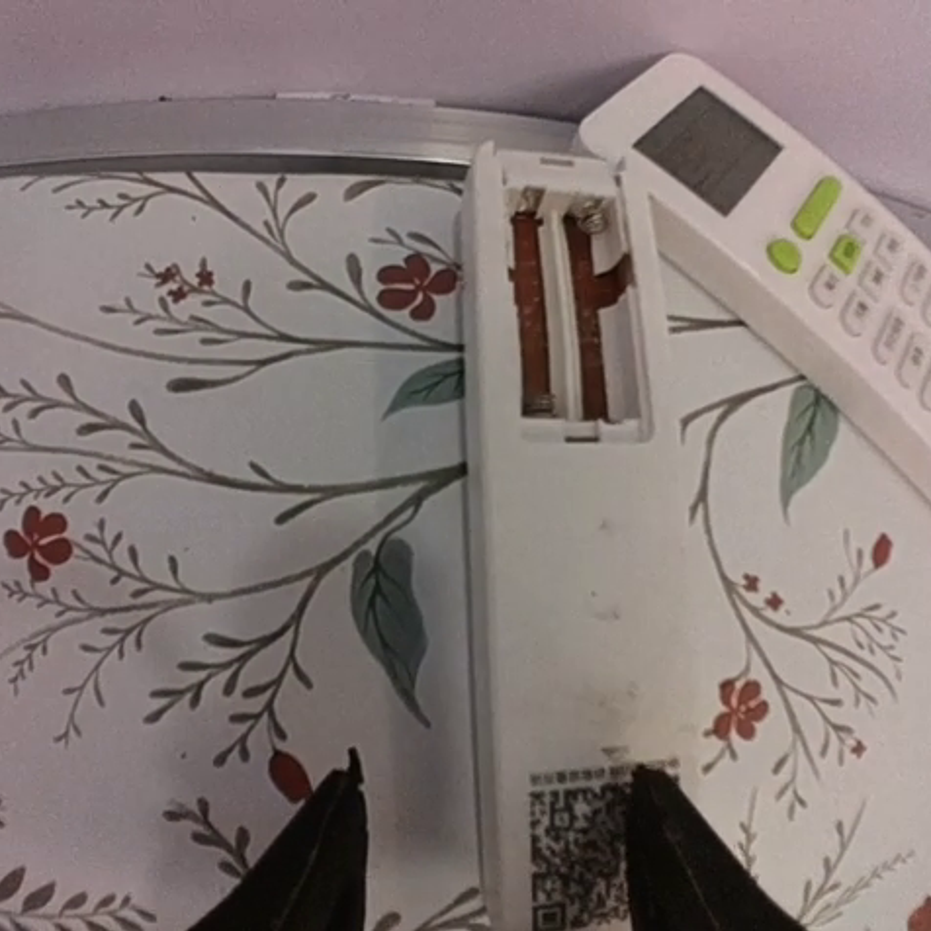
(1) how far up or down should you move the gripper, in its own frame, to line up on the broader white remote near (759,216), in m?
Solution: The up/down offset of the broader white remote near (759,216) from the tool axis, in the gripper's own frame, is 0.078 metres up.
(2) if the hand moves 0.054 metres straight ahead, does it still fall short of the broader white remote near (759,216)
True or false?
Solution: True.
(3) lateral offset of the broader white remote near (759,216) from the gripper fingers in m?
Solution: For the fingers to line up with the broader white remote near (759,216), the hand should shift 0.060 metres right.
